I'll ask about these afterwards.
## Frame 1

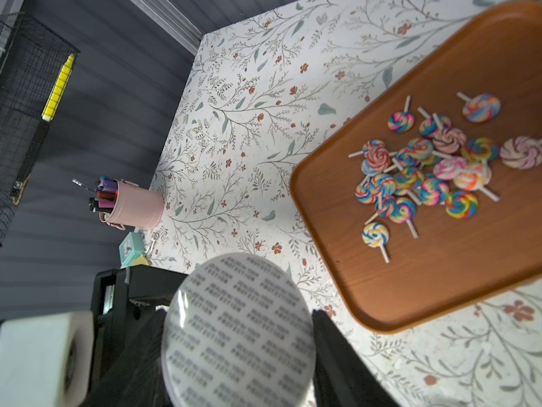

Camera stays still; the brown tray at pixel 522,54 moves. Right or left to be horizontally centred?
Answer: Left
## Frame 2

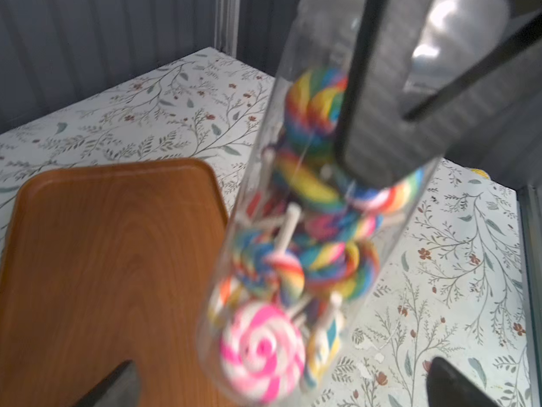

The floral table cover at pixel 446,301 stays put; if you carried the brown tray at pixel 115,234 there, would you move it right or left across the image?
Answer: Right
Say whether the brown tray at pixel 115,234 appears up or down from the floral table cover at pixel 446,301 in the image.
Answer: Up
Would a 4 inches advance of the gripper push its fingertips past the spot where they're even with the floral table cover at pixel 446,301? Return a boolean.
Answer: False
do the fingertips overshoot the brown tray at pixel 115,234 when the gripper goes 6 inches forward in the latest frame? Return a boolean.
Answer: False
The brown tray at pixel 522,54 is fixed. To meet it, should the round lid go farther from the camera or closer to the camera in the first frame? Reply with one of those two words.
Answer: Farther
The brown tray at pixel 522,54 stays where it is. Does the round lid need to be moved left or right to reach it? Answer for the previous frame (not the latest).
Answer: Right
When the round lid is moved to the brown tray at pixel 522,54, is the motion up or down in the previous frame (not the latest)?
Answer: Up
